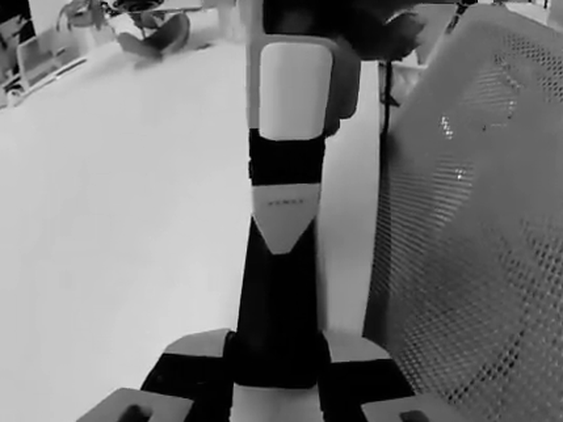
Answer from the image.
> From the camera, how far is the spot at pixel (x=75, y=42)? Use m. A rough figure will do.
1.72
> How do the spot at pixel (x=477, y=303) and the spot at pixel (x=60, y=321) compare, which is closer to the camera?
spot at pixel (x=477, y=303)
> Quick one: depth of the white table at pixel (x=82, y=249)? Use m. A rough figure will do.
0.17
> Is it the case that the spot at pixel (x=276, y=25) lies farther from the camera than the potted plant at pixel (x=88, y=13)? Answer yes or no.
No
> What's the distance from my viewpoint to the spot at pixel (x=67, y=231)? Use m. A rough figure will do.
0.18
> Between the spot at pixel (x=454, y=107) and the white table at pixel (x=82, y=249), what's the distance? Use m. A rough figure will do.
0.29
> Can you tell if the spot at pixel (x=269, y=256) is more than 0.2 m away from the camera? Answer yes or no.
No
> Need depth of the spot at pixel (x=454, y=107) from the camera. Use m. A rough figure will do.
0.16
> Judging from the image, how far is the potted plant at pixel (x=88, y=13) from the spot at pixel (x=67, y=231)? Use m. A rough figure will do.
0.58
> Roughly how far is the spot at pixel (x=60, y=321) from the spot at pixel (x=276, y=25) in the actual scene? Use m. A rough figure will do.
0.20
